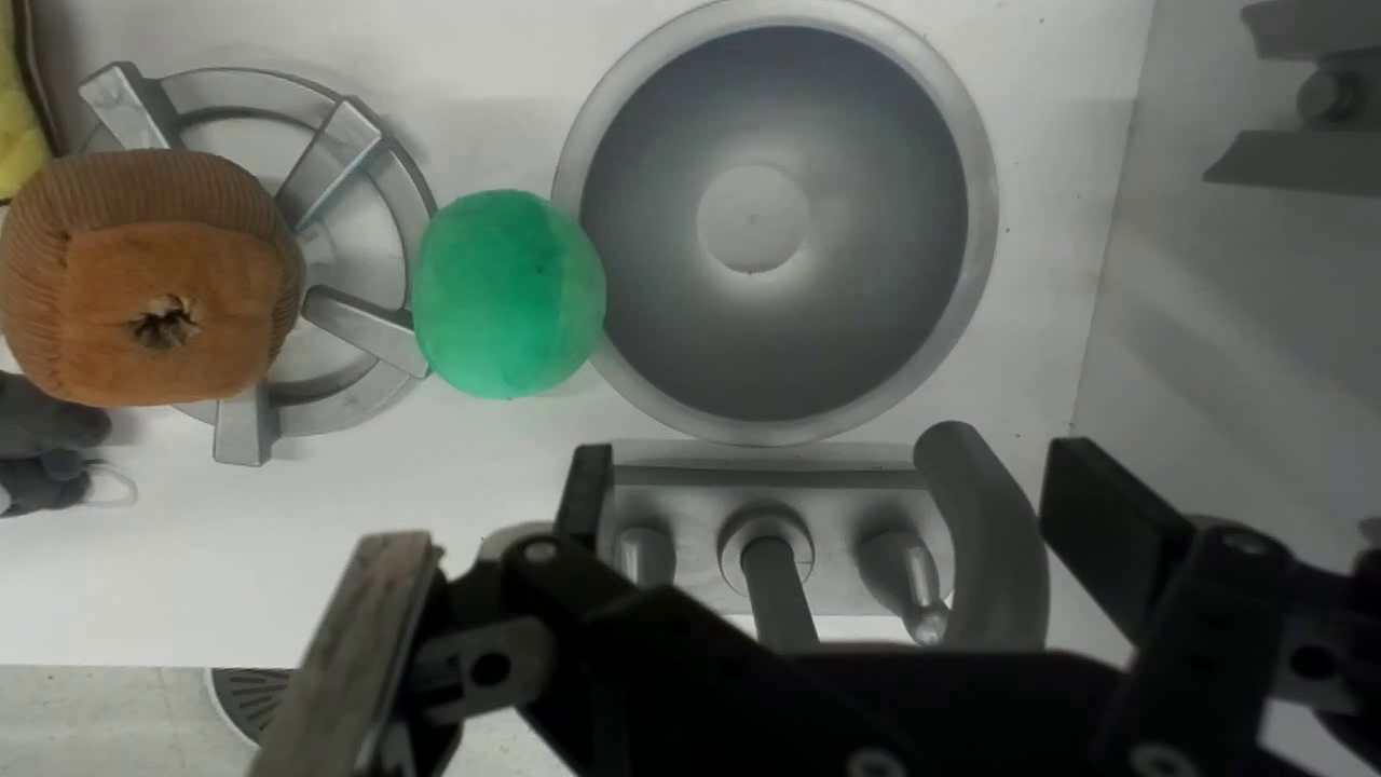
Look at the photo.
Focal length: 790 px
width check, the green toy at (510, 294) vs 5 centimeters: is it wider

Yes.

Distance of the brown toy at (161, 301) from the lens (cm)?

Approximately 22.4 centimeters.

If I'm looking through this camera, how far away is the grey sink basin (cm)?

Approximately 30.7 centimeters.

